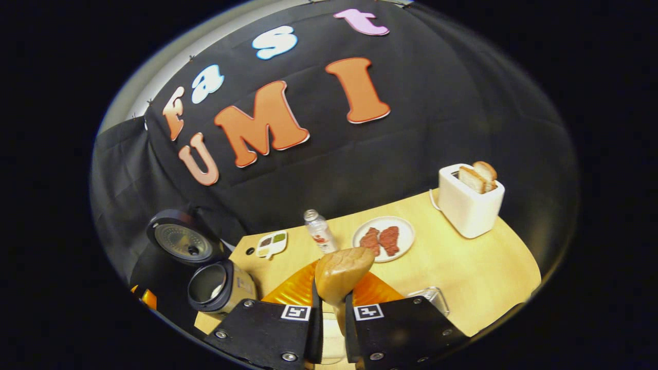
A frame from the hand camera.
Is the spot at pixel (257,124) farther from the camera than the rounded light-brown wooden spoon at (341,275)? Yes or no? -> Yes.
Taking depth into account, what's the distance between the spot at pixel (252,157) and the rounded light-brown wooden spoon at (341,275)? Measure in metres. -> About 0.648 metres.
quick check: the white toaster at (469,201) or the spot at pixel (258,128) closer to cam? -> The white toaster at (469,201).
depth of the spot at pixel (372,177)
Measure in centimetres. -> About 63.1 centimetres.
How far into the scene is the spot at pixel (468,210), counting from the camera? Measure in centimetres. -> About 29.1 centimetres.
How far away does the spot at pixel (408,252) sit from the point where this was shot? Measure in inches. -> About 15.2 inches.
